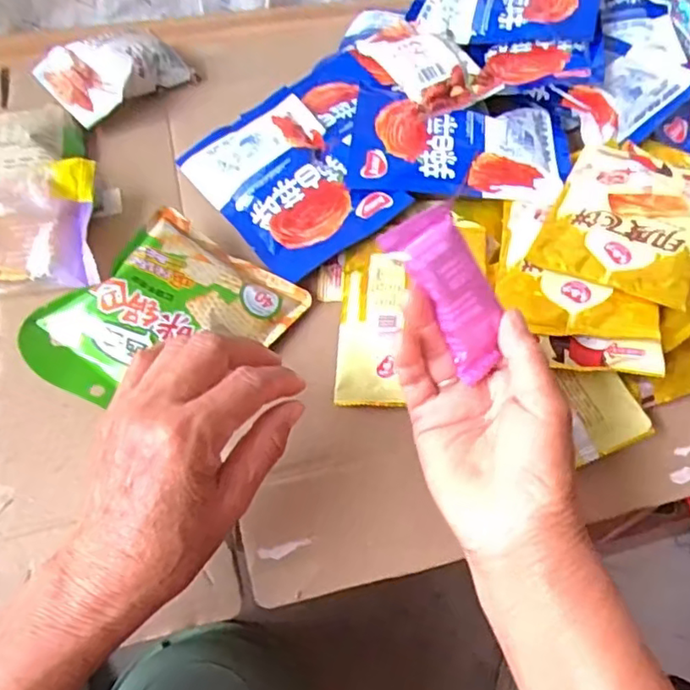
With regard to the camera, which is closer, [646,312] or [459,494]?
[459,494]

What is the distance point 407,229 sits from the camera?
0.302m

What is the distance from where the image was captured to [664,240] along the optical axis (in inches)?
16.09

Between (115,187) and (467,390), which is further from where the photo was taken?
(115,187)

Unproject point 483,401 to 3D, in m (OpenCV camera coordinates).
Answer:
(0.077, 0.031, 0.333)

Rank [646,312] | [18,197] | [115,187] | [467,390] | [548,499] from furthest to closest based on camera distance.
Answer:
[115,187]
[18,197]
[646,312]
[467,390]
[548,499]

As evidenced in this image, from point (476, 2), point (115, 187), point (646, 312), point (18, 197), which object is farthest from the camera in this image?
point (476, 2)

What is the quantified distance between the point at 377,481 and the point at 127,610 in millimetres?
158

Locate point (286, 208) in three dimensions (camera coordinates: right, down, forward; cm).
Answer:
(-4.5, -10.4, 46.1)

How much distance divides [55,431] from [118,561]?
0.504 feet

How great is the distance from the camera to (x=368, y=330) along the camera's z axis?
0.412 meters

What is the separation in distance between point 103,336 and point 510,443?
0.250 m

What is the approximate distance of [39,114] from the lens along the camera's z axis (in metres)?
0.514

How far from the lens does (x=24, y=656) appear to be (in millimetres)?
244

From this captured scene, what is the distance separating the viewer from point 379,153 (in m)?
0.480

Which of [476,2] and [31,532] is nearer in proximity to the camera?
[31,532]

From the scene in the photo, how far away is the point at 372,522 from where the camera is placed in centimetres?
35.7

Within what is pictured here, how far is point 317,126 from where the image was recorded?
504mm

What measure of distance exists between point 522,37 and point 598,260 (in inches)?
10.02

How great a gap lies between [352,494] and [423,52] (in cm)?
35.9

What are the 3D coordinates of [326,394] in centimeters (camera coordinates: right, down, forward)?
(-1.2, 3.2, 39.2)

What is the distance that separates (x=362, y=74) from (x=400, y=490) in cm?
38.8

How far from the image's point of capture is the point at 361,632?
71.5cm
